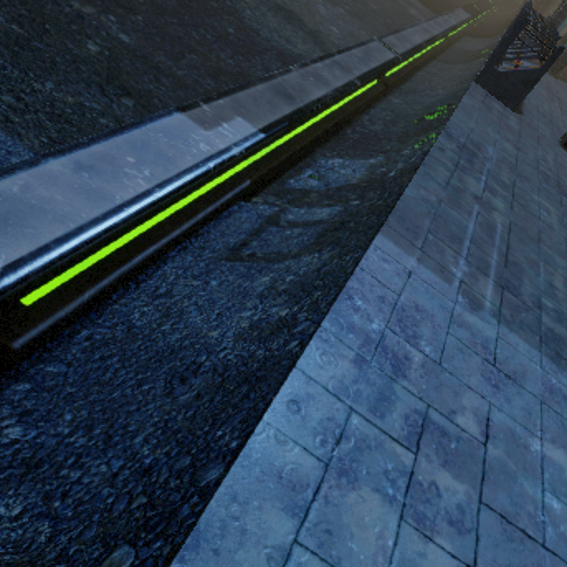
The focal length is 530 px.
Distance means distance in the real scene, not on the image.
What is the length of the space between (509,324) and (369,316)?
157 centimetres

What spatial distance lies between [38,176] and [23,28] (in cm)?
357

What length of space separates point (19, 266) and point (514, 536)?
2.88m

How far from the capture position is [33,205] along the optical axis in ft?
10.3

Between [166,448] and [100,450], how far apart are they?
369 mm

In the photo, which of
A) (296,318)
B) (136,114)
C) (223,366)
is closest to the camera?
(223,366)

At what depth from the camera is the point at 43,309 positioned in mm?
3297

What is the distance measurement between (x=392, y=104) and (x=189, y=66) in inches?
180

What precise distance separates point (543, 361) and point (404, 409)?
6.00 ft

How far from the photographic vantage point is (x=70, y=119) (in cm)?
528

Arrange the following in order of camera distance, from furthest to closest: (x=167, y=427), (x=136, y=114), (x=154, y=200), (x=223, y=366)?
1. (x=136, y=114)
2. (x=154, y=200)
3. (x=223, y=366)
4. (x=167, y=427)

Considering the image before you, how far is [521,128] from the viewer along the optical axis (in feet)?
33.3

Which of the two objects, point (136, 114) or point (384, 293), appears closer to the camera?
point (384, 293)

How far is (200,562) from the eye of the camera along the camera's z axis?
172cm

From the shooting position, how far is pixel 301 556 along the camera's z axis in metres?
1.90

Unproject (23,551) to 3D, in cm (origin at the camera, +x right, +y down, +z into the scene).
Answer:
(-108, 112, 211)

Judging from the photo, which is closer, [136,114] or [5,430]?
[5,430]

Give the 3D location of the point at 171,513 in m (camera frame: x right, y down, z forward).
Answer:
(-0.45, 0.93, 2.04)

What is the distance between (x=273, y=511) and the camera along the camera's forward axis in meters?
1.99

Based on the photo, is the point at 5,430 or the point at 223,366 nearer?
the point at 5,430

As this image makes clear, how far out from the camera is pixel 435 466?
2602 millimetres

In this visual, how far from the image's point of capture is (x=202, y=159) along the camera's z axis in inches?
174

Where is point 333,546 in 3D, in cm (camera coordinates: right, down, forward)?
(20, 106, 199)
